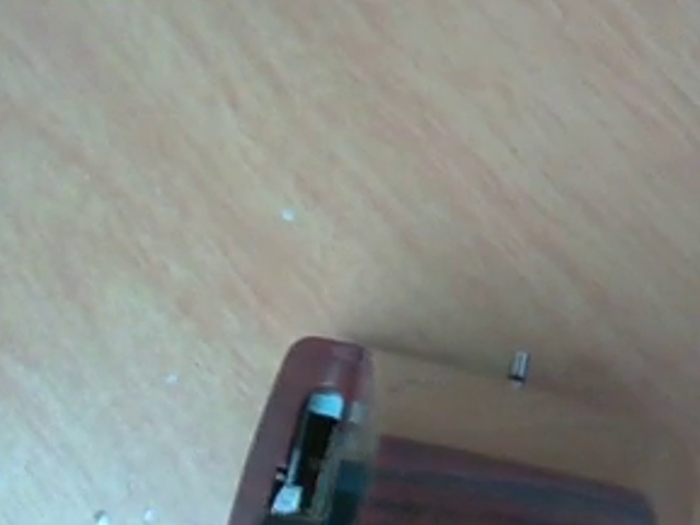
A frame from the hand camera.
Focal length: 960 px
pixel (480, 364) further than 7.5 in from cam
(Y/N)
Y
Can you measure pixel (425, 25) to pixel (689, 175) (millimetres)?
The actual distance between pixel (425, 25) and pixel (689, 175) is close to 96 mm.
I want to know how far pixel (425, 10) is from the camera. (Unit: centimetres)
Pixel (425, 10) sits 30.8 cm from the camera.
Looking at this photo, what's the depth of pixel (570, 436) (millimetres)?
The distance between the lens and pixel (570, 436) is 266 mm.
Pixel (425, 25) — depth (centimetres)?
Seen from the camera, pixel (425, 25) lies at a depth of 30.7 cm.
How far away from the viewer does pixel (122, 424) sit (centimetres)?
Seen from the camera, pixel (122, 424) lies at a depth of 29.8 cm.
